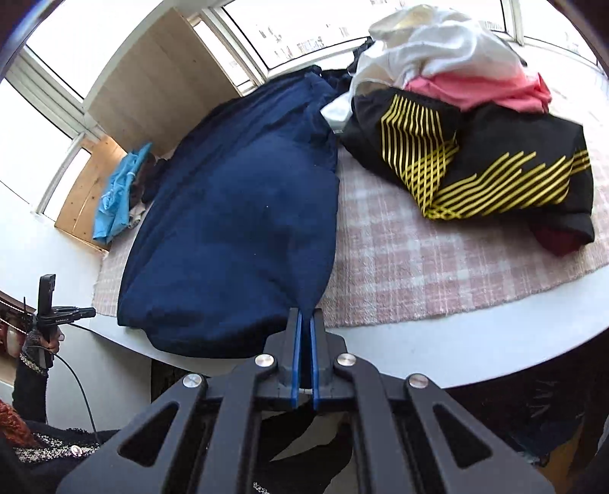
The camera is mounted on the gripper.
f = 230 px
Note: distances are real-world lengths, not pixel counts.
dist the spot at x=467, y=319 to the spot at x=196, y=175? A rough figure will do. approx. 499 millimeters
How much more distant than the spot at x=467, y=319 is the spot at x=154, y=137? A rough figure will do. approx. 443 millimeters
The spot at x=273, y=352 is how far from the spot at x=438, y=278? A rough figure will do. approx. 172 millimeters
Work out which of the spot at x=314, y=86 and the spot at x=412, y=235 is closer to the camera. the spot at x=412, y=235
Let me know the depth of the spot at x=438, y=278. A rough figure will do. approx. 190 millimeters
